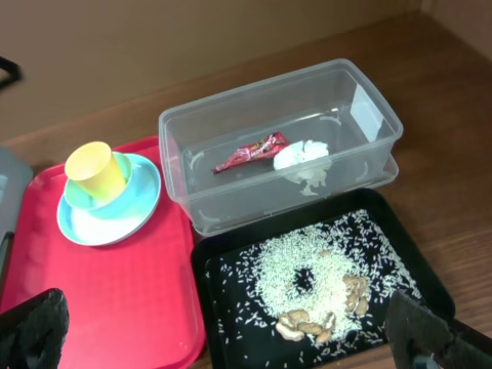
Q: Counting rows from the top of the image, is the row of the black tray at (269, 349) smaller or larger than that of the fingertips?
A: The row number is larger for the black tray at (269, 349).
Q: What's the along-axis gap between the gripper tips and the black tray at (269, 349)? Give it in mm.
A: 204 mm ahead.
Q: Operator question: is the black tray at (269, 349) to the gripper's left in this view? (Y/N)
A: N
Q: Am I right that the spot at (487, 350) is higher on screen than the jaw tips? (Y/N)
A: N.
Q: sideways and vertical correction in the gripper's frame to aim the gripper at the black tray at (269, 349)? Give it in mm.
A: Move the gripper 49 mm to the right and 269 mm down.
